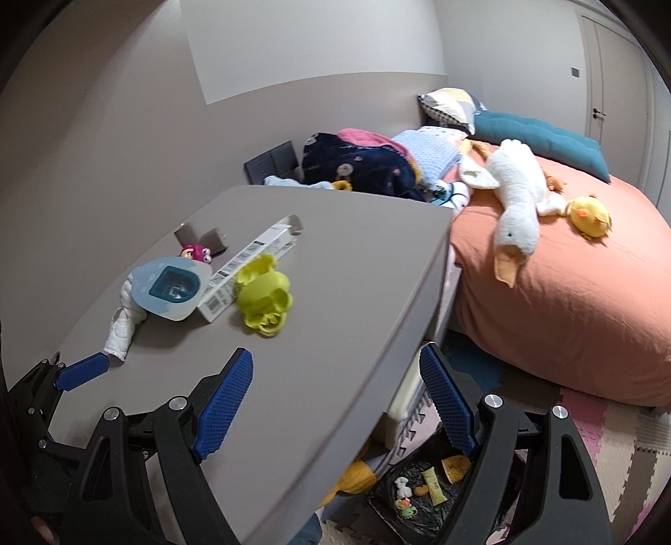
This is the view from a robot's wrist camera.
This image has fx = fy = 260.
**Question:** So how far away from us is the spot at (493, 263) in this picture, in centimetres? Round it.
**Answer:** about 61 cm

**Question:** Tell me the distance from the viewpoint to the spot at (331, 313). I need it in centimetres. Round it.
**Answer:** about 23 cm

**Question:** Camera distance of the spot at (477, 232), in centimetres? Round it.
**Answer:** about 68 cm

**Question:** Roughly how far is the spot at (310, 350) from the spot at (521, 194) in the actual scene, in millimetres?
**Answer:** about 842 mm

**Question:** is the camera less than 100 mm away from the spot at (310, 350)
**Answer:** no

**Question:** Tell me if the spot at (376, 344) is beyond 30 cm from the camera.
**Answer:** no

